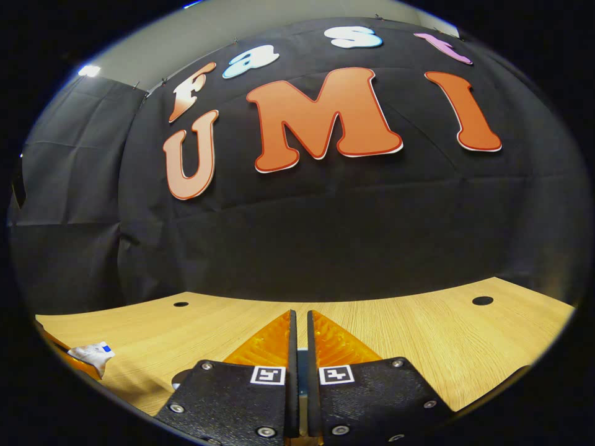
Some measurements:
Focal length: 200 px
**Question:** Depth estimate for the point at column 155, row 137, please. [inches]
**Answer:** 24.0 in

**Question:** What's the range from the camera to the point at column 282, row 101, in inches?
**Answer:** 16.3 in

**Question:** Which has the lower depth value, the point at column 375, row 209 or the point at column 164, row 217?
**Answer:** the point at column 375, row 209

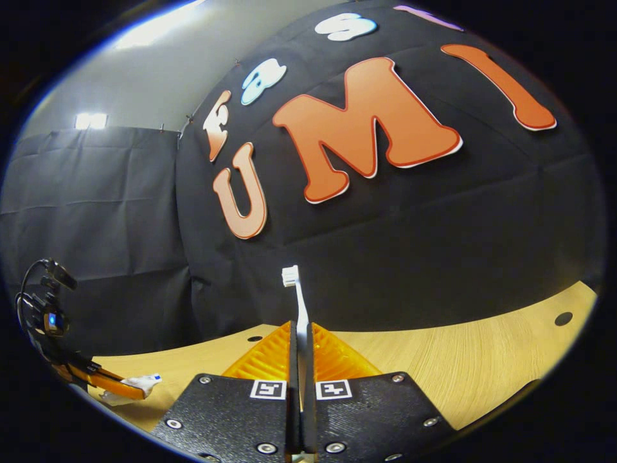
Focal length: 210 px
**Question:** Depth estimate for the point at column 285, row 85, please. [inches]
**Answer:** 16.9 in

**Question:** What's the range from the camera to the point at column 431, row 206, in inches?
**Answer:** 12.2 in

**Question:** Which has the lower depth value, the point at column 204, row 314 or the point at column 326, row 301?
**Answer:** the point at column 326, row 301

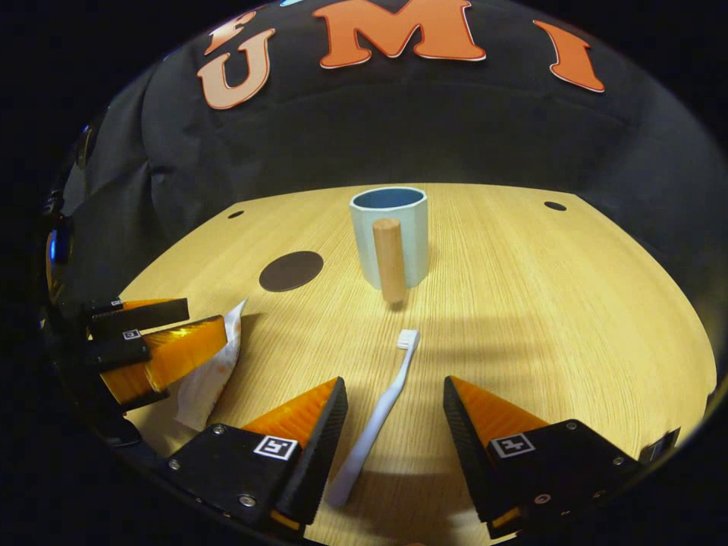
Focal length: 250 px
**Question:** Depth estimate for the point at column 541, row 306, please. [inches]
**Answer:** 7.1 in

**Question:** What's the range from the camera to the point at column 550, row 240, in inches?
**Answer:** 10.3 in

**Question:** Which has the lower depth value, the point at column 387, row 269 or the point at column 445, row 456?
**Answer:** the point at column 445, row 456

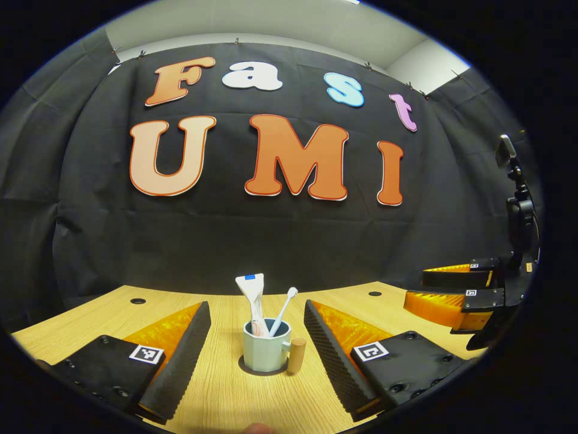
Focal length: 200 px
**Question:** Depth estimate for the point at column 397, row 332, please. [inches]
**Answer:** 18.5 in

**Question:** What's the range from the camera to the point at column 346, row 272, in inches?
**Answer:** 31.8 in

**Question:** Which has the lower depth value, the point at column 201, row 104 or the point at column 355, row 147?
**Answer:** the point at column 201, row 104

